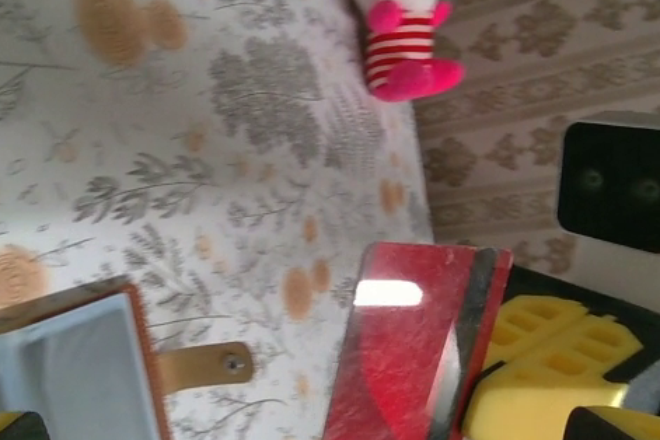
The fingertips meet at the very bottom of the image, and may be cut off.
<question>how far is the hand from the card at (404, 416) at the finger tips
1) 5 centimetres
2) 4 centimetres</question>
<answer>2)</answer>
